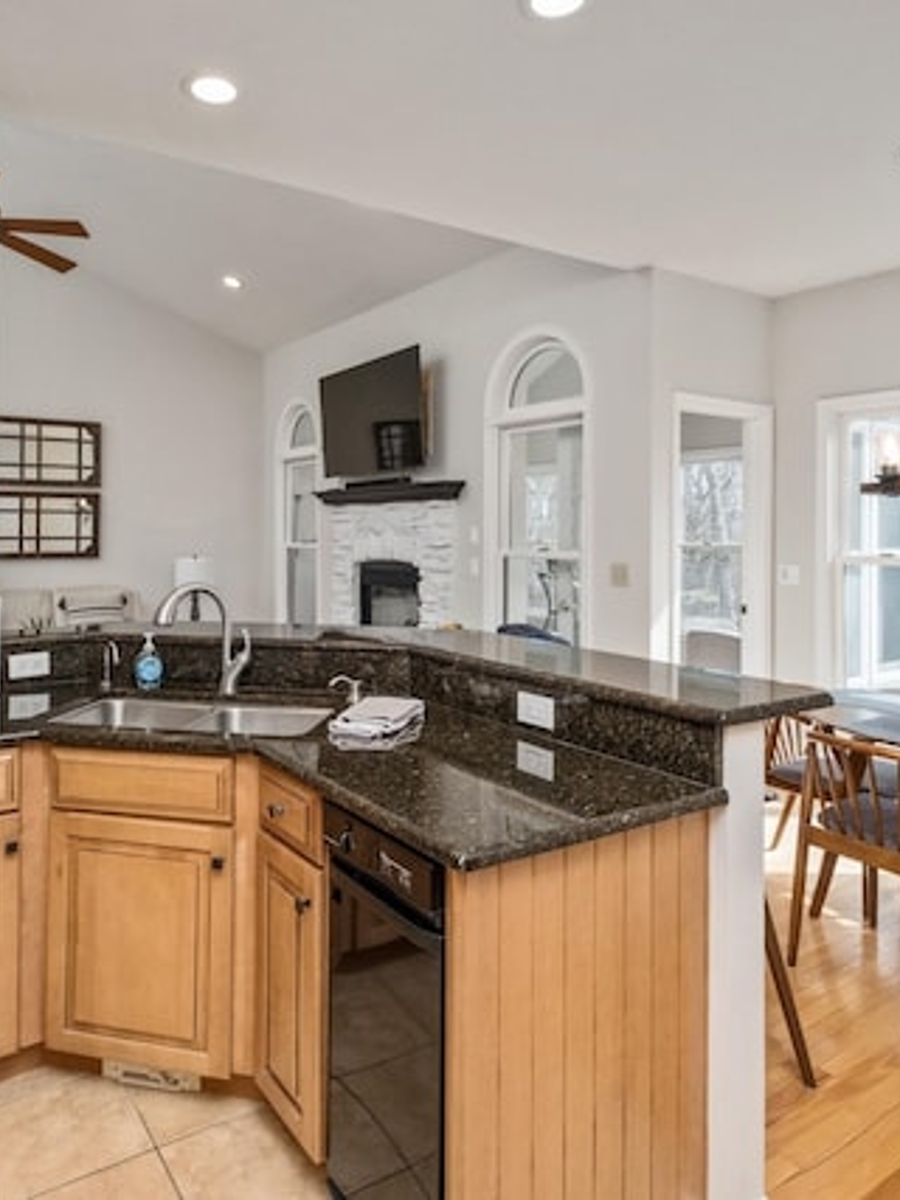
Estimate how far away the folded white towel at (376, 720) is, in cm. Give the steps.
Endpoints: (332, 718), (424, 718)
Actual size ≈ 22.7 cm
Apparent size = 424 - 332 = 92 px
Focal length ≈ 900 px
Distance = focal length * actual size / apparent size = 900 * 22.7 / 92 = 222.1 cm
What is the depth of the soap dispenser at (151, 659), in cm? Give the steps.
Endpoints: (149, 634), (149, 691)
Actual size ≈ 17.7 cm
Apparent size = 691 - 634 = 57 px
Distance = focal length * actual size / apparent size = 900 * 17.7 / 57 = 279.5 cm
